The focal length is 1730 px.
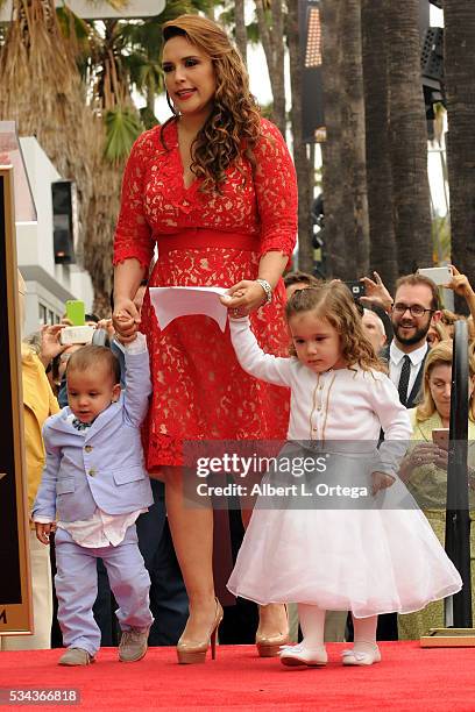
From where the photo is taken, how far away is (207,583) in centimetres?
602

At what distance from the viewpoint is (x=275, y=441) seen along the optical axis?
6.11m

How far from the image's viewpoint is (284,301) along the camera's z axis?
6.27 meters

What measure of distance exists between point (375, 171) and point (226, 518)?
509 inches

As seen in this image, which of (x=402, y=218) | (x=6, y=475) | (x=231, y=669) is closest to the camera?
(x=6, y=475)

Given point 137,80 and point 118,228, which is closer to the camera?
point 118,228

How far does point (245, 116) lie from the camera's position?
6109 millimetres

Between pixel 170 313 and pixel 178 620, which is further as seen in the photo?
pixel 178 620

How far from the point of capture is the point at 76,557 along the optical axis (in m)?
6.23

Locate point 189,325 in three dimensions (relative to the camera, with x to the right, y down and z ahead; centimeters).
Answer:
(-17, -11, 606)

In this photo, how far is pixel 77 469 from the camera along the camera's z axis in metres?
6.22

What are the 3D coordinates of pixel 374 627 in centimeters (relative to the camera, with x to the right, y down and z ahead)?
(45, 90, 573)

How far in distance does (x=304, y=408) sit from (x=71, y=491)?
36.6 inches

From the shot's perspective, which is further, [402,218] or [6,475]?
[402,218]

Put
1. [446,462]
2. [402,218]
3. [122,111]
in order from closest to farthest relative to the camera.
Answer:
[446,462]
[402,218]
[122,111]

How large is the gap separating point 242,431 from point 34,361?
184 cm

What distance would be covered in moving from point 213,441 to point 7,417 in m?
1.33

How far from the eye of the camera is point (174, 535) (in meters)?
6.05

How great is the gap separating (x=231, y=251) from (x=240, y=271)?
0.08m

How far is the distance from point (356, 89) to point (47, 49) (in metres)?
7.61

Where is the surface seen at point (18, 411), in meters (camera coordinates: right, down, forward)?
(-0.62, 0.16, 4.86)

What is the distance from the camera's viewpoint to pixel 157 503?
809 cm

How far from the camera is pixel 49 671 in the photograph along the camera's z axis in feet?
19.0
